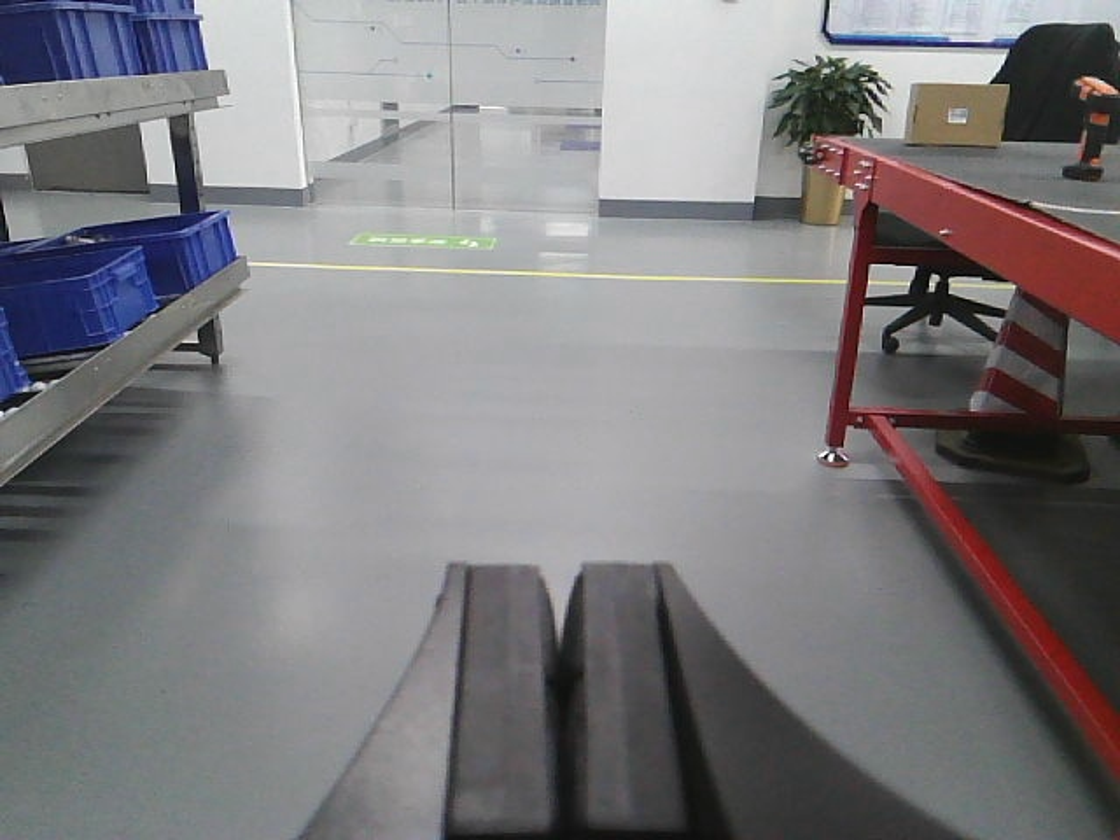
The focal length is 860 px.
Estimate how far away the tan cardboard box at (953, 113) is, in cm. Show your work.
Physical size ≈ 25.1 cm
Edge pixels: (909, 113), (1004, 115)
Size in the image = sqrt((1004 - 909)^2 + (115 - 113)^2) = 95 px
Depth = focal length * physical size / size in the image = 860 * 25.1 / 95 = 227.2 cm
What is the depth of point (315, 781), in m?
1.264
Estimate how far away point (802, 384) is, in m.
2.766
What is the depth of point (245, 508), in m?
1.968
